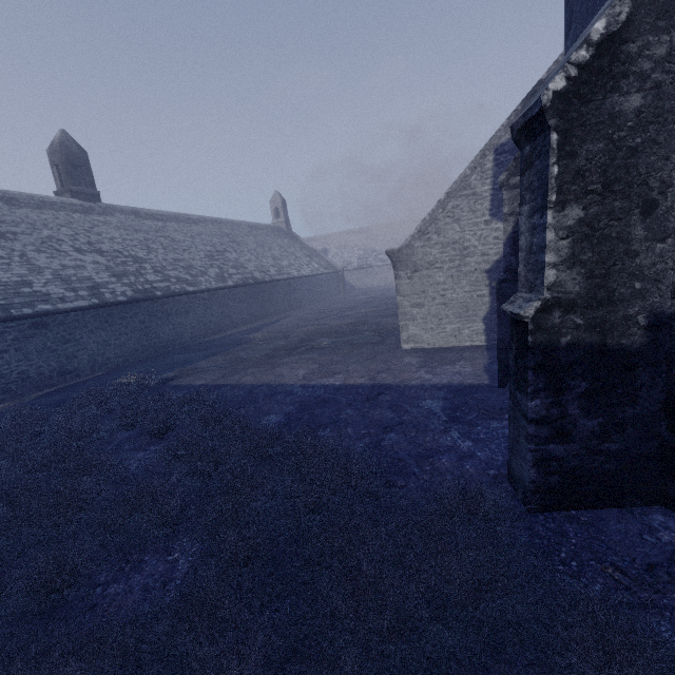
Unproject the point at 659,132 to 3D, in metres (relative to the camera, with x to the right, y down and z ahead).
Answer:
(2.75, -1.75, 2.88)

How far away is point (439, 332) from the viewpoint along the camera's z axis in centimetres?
1090

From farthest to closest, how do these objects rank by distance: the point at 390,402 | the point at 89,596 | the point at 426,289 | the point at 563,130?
the point at 426,289 → the point at 390,402 → the point at 89,596 → the point at 563,130

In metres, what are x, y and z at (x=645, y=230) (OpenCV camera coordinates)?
(2.77, -0.96, 3.03)

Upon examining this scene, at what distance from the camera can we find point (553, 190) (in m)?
3.03

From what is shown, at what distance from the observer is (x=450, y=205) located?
9.95 metres

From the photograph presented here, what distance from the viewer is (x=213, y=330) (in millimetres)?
20891

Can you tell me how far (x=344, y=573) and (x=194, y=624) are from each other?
1.24 metres

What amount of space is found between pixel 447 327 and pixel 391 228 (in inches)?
1725

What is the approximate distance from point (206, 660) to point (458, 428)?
4487 millimetres

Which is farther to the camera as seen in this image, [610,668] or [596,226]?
[596,226]

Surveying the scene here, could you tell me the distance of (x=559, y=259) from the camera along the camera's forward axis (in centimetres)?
315

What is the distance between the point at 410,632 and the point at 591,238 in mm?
3584

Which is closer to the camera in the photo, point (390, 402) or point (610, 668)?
point (610, 668)

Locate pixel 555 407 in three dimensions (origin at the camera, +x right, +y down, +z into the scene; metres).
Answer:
(2.22, 0.71, 3.44)

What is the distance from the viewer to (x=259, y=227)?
118 feet

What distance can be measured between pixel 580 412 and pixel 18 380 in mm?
16274

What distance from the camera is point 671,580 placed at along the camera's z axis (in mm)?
2787

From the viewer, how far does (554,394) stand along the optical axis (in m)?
3.41

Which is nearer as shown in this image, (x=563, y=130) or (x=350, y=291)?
(x=563, y=130)

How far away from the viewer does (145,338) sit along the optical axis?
1661 centimetres

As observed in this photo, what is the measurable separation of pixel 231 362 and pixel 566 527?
1157 centimetres

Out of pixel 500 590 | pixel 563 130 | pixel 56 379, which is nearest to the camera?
pixel 500 590
